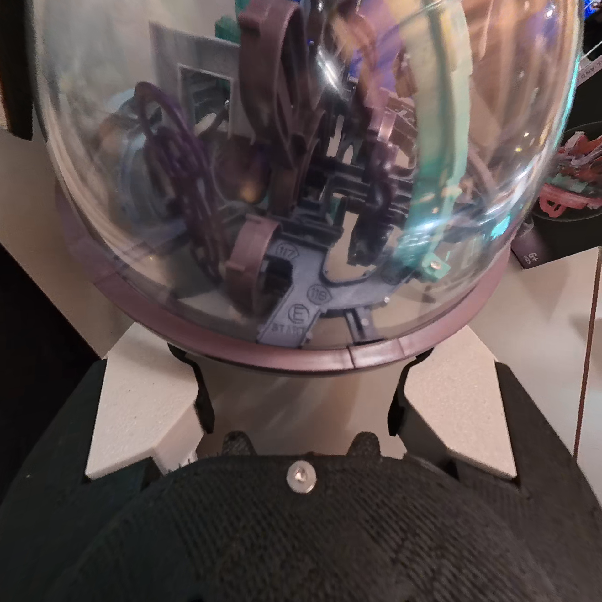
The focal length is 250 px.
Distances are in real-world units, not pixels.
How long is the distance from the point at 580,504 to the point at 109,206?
0.120 meters

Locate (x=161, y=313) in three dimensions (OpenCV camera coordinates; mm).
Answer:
(-37, 3, 67)

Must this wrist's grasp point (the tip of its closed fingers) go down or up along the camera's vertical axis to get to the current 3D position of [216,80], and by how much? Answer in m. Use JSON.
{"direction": "up", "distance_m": 0.028}

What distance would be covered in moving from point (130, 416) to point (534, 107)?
0.120m

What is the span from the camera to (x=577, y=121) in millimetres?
255

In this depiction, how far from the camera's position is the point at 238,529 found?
43mm

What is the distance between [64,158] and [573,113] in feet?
1.359

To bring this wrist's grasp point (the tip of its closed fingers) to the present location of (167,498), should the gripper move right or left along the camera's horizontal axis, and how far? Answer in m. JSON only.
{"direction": "left", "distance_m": 0.025}

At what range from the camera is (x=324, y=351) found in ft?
0.221

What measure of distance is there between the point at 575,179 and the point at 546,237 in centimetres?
6.6

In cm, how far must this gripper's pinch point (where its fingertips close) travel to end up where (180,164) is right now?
10.2

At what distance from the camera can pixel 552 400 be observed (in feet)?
0.948

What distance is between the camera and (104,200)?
0.201 ft

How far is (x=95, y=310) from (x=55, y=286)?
0.020m

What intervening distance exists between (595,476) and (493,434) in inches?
15.82

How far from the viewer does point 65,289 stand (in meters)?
0.124

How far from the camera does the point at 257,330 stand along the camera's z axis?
68mm

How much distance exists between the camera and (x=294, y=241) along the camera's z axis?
62 mm

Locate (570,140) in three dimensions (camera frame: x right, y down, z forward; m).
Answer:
(0.282, -0.168, 0.264)

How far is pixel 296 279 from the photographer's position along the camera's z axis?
0.066 meters

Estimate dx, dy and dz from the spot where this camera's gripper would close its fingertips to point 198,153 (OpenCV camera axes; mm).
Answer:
(-22, -17, -98)

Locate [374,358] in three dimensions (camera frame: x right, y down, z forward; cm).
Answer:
(2.0, 1.6, 6.8)
